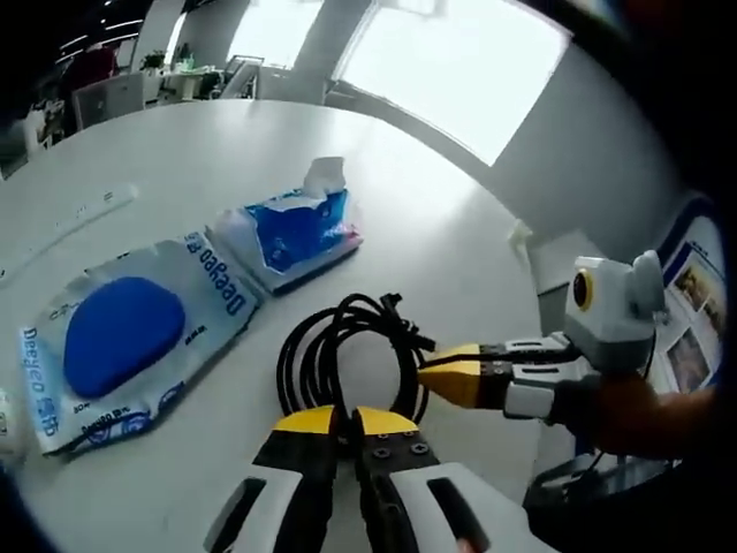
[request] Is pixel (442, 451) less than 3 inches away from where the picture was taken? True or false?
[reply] False
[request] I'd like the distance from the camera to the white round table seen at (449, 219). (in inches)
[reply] 16.7 inches
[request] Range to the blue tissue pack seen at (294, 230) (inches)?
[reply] 8.3 inches
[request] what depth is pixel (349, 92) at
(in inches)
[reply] 71.5 inches
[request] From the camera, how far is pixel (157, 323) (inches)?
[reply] 5.2 inches
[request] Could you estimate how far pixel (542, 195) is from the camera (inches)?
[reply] 51.8 inches
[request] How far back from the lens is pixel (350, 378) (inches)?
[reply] 7.0 inches
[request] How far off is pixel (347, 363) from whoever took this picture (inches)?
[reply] 7.3 inches
